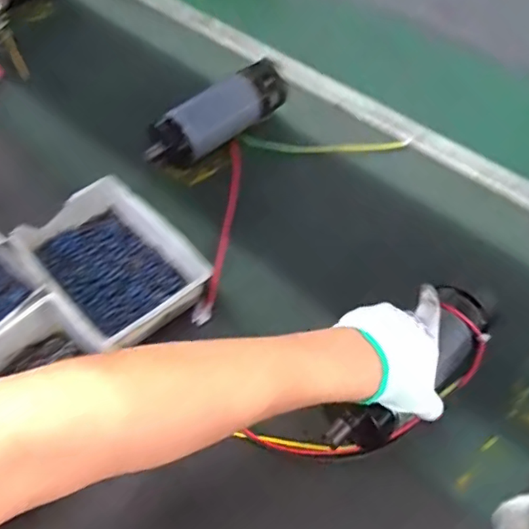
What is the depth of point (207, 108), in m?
0.716
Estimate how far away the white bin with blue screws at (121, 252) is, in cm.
60.0
